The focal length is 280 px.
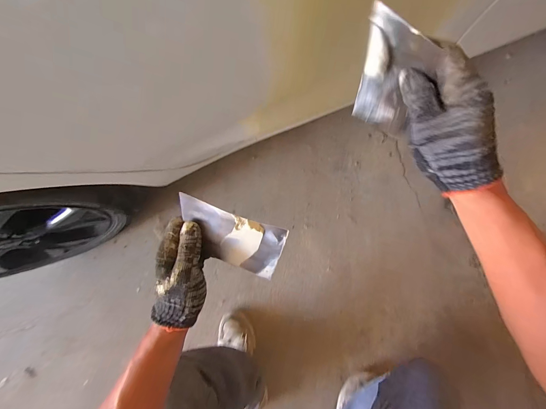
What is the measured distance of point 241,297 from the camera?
834 mm

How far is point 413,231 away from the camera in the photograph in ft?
2.944

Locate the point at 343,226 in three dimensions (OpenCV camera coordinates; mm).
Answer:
(233, 74, 914)

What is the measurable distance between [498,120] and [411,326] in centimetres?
76.2

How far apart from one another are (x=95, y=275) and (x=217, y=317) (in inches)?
14.40

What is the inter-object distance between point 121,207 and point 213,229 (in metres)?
0.461

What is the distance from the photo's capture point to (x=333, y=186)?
0.937 metres

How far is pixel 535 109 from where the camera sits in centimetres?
89.7

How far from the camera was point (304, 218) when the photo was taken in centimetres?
92.1

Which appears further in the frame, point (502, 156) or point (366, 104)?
point (502, 156)

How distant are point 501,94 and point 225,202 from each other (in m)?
1.006

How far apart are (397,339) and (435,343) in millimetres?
114

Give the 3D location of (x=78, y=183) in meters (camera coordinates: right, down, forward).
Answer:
(-0.307, -0.033, 0.454)

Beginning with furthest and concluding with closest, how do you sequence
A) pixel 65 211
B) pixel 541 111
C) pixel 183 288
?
pixel 541 111 → pixel 65 211 → pixel 183 288

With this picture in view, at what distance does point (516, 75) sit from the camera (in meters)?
0.915

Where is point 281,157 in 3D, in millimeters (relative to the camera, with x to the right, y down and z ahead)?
(29, -158, 949)

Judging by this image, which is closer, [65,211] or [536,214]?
[65,211]

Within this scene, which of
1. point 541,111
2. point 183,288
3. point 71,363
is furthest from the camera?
point 541,111

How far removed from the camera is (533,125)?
89.7cm

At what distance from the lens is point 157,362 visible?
0.318 metres

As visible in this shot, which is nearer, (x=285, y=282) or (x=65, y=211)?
(x=65, y=211)

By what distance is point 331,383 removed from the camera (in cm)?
79.5

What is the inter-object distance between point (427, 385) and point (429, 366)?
0.128ft
